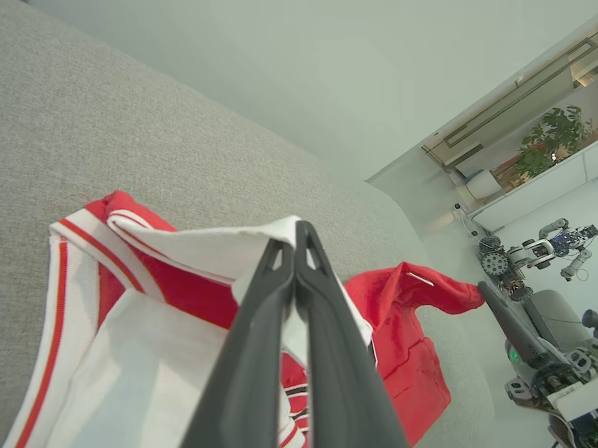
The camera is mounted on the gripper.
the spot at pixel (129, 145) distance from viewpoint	22.1 centimetres
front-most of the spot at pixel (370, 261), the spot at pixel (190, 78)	The spot at pixel (370, 261)
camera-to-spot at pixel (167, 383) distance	16.0 centimetres
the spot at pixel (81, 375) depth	13.7 centimetres
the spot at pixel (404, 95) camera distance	74.4 centimetres
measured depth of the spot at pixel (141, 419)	14.5 centimetres
